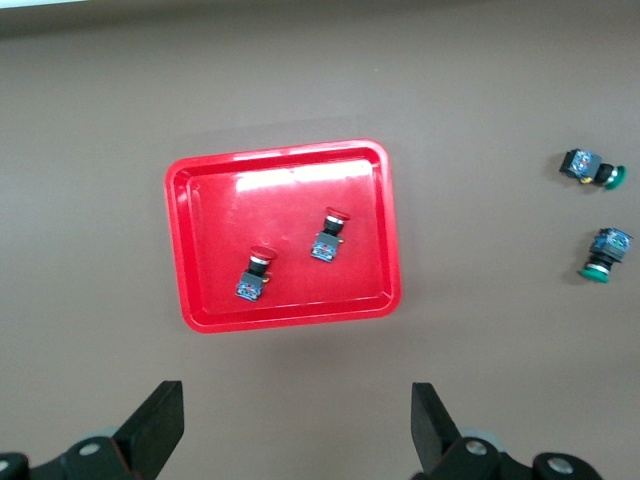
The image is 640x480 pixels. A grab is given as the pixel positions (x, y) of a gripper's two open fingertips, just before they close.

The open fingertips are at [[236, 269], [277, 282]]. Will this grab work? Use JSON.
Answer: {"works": true}

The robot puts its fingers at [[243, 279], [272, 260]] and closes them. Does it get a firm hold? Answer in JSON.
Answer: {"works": false, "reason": "too_narrow"}

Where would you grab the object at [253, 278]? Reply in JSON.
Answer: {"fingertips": [[239, 269], [275, 282]]}

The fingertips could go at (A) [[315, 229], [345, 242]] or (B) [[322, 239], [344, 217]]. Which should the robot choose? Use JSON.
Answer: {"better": "A", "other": "too_narrow"}

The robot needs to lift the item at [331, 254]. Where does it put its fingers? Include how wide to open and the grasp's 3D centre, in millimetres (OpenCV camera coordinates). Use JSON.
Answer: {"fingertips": [[313, 228], [347, 242]], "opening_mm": 55, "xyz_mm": [12, -13, 591]}

